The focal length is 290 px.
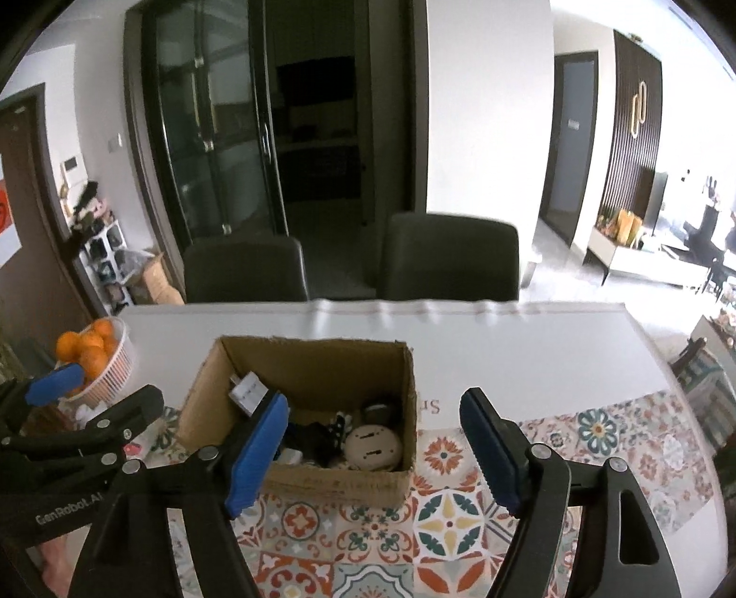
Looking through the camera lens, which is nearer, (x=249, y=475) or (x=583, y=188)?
(x=249, y=475)

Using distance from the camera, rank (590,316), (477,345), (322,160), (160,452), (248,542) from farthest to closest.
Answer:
(322,160), (590,316), (477,345), (160,452), (248,542)

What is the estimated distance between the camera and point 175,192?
1.355 metres

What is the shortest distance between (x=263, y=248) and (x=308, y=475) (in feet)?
1.792

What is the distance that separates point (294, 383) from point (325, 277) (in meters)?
1.674

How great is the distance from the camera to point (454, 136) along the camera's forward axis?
1097 mm

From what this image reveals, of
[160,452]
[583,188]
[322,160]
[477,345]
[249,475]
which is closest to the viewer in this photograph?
[249,475]

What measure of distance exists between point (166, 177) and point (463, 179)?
160.8cm

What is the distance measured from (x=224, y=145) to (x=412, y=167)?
3.182 ft

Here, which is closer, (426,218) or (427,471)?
(427,471)

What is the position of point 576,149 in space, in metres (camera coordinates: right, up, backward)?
(2.414, 1.811, -2.430)

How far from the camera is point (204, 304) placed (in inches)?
25.41

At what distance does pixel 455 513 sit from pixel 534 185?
1.427 metres

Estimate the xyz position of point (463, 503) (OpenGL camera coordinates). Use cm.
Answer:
(11.8, -25.2, -28.2)

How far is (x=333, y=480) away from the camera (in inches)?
8.09

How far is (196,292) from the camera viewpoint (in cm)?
68.6

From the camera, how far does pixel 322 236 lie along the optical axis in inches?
100.55

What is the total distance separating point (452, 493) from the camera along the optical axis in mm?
296

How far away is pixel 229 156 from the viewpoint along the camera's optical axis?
1.273m

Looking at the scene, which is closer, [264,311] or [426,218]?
[264,311]

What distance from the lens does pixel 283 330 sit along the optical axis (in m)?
0.558

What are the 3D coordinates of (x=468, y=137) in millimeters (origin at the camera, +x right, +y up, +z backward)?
(436, 722, -1094)

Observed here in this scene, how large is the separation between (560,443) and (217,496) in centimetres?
45.2
